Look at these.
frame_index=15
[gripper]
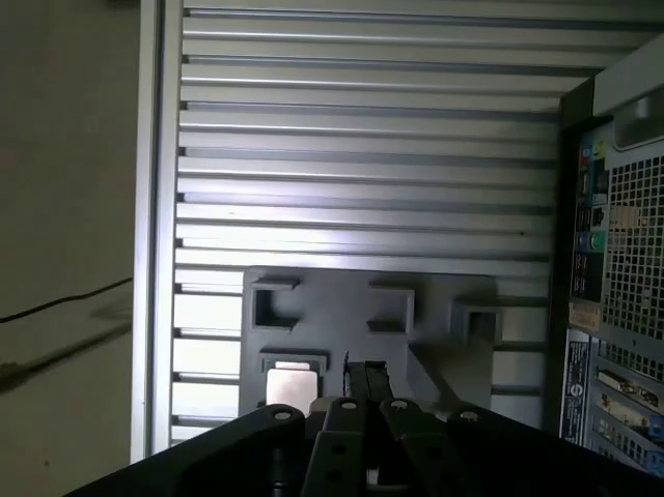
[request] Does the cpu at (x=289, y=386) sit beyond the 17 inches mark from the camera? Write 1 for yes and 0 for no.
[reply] 0
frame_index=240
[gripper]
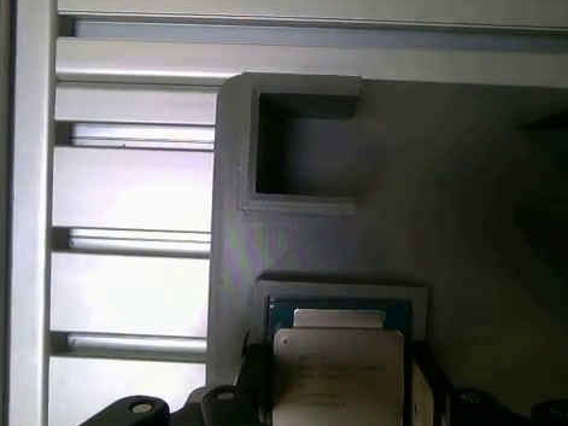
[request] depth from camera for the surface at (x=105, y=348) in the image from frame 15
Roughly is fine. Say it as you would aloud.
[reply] forty-seven inches
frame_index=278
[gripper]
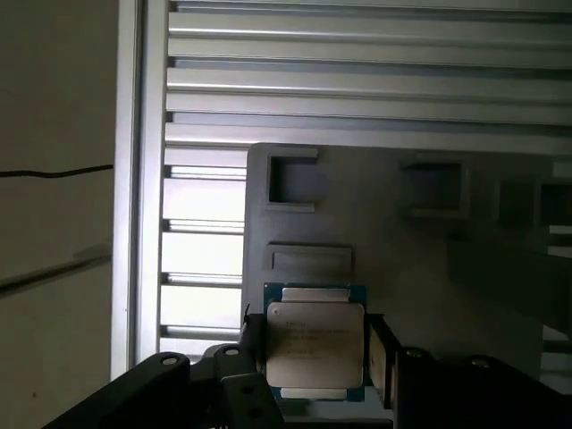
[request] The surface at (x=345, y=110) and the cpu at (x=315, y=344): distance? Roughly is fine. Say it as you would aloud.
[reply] seven inches
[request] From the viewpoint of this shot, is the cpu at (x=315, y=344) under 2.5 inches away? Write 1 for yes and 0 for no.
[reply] 0
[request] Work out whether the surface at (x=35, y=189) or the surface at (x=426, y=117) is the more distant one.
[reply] the surface at (x=35, y=189)
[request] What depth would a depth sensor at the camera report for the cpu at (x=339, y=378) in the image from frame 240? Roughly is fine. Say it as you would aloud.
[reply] six inches
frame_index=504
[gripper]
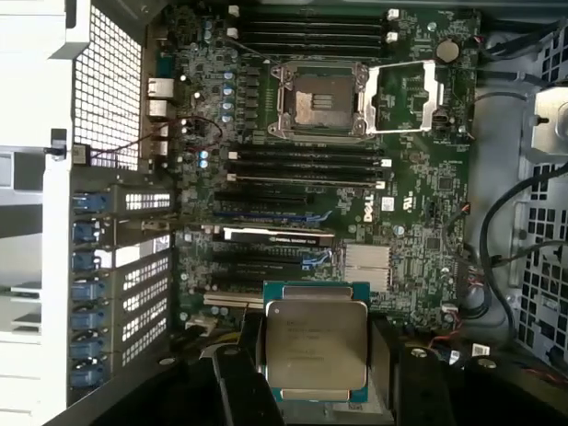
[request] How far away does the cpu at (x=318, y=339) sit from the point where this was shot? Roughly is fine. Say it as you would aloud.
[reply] six inches
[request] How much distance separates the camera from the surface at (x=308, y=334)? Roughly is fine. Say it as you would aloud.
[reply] six inches
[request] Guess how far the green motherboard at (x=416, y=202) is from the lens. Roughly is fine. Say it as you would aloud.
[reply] fourteen inches
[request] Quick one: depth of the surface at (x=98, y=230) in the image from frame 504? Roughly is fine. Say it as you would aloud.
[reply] ten inches
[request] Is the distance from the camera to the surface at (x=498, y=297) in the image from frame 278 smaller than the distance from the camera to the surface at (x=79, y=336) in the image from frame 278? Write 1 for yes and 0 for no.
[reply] 1
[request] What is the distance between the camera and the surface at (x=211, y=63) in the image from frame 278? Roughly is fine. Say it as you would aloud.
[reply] ten inches
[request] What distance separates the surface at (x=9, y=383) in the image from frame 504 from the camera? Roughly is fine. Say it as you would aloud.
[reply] fifteen inches
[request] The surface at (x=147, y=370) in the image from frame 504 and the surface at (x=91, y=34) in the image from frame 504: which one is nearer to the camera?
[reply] the surface at (x=147, y=370) in the image from frame 504
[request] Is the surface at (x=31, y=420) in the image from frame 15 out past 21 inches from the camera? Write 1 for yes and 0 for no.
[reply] 1
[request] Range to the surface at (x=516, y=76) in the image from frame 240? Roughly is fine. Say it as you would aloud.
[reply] seven inches
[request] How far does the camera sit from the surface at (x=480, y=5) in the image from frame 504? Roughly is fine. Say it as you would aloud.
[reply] thirteen inches
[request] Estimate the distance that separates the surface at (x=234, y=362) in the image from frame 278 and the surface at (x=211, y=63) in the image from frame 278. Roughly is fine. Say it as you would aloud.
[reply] nine inches
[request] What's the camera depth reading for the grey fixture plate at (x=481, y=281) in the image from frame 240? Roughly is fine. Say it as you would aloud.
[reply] seven inches
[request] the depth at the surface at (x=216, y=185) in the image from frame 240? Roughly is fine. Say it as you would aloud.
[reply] seven inches
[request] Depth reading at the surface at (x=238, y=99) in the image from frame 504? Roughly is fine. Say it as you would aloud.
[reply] fourteen inches
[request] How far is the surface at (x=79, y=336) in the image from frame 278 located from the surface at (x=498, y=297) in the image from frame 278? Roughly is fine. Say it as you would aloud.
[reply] forty-nine inches
